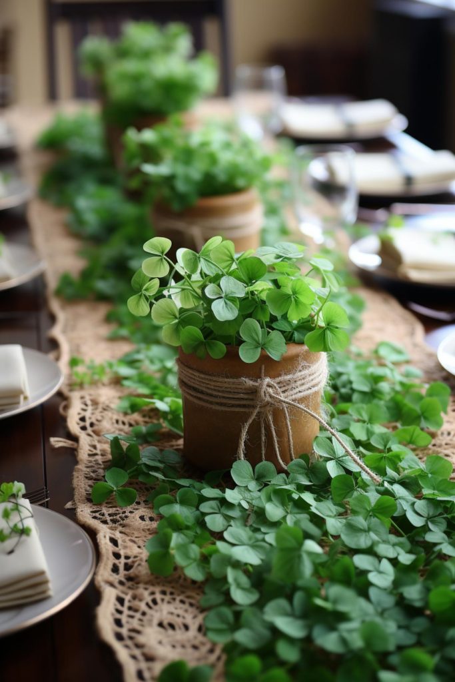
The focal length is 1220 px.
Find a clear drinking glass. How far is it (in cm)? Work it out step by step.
Pixel: (324, 190)
Edges: (324, 144), (324, 243)
Apparent span = 243 − 144 = 99 px
Physical span ≈ 10.7 cm
Depth = focal length × physical span / apparent span = 1220 × 10.7 / 99 = 131.9 cm
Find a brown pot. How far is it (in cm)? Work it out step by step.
Pixel: (226, 425)
Edges: (184, 439), (320, 391)
Apparent span = √((320 − 184)² + (439 − 391)²) = 144 px
Physical span ≈ 10.9 cm
Depth = focal length × physical span / apparent span = 1220 × 10.9 / 144 = 92.3 cm
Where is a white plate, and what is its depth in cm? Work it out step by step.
Pixel: (354, 134)
Edges: (284, 134), (407, 126)
Apparent span = √((407 − 284)² + (134 − 126)²) = 123 px
Physical span ≈ 18.4 cm
Depth = focal length × physical span / apparent span = 1220 × 18.4 / 123 = 182.5 cm
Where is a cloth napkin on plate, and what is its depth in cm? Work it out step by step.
Pixel: (338, 118)
Edges: (283, 121), (396, 113)
Apparent span = √((396 − 283)² + (121 − 113)²) = 113 px
Physical span ≈ 17.2 cm
Depth = focal length × physical span / apparent span = 1220 × 17.2 / 113 = 185.7 cm
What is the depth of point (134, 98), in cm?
157.3
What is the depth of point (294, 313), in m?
0.900
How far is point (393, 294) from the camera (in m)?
1.268
